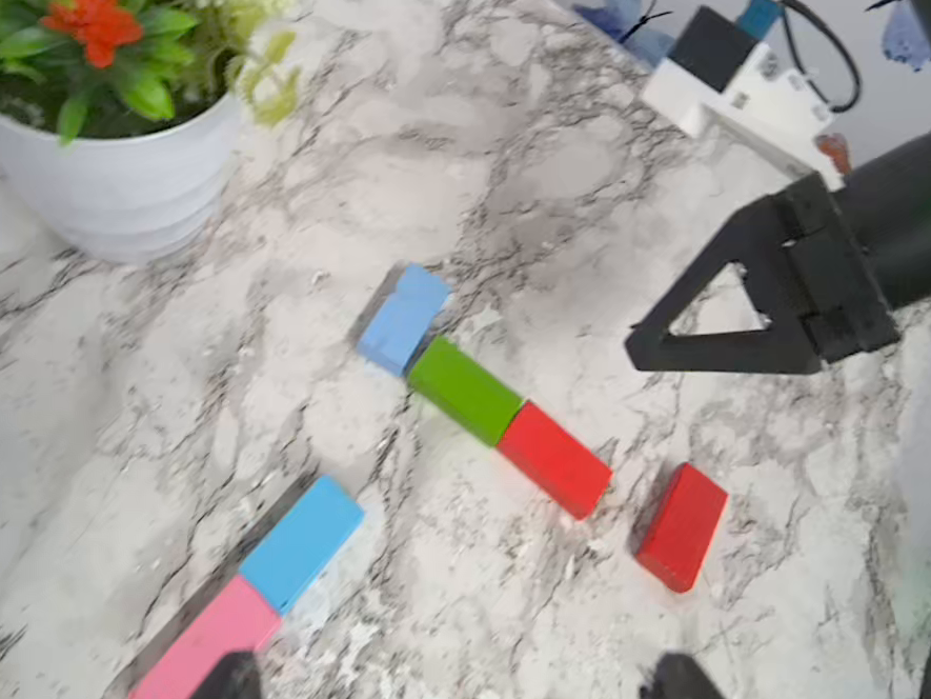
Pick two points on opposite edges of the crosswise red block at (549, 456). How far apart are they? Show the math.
Real size ≈ 6.0 cm
Edges: (511, 424), (600, 499)
Size in pixels = √((600 − 511)² + (499 − 424)²) = 116 px
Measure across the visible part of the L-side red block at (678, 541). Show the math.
Real size ≈ 6.2 cm
Edges: (661, 579), (708, 478)
Size in pixels = √((708 − 661)² + (579 − 478)²) = 111 px
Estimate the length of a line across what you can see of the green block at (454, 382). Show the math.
Real size ≈ 6.1 cm
Edges: (420, 356), (509, 425)
Size in pixels = √((509 − 420)² + (425 − 356)²) = 113 px
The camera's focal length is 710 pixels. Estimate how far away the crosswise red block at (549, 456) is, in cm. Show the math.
Depth = focal length × real size ÷ size in pixels = 710 × 6.0 ÷ 116 = 36.7 cm
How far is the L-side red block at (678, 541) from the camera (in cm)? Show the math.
Depth = focal length × real size ÷ size in pixels = 710 × 6.2 ÷ 111 = 39.7 cm
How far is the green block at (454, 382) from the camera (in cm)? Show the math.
Depth = focal length × real size ÷ size in pixels = 710 × 6.1 ÷ 113 = 38.3 cm
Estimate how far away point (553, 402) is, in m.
0.421
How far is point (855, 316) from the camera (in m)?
0.255
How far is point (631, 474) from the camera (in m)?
0.413
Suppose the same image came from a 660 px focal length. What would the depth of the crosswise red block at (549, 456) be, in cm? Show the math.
Depth = focal length × real size ÷ size in pixels = 660 × 6.0 ÷ 116 = 34.1 cm
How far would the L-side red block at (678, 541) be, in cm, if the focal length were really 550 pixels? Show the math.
Depth = focal length × real size ÷ size in pixels = 550 × 6.2 ÷ 111 = 30.7 cm
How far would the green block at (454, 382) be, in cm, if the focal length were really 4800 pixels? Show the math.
Depth = focal length × real size ÷ size in pixels = 4800 × 6.1 ÷ 113 = 259.1 cm
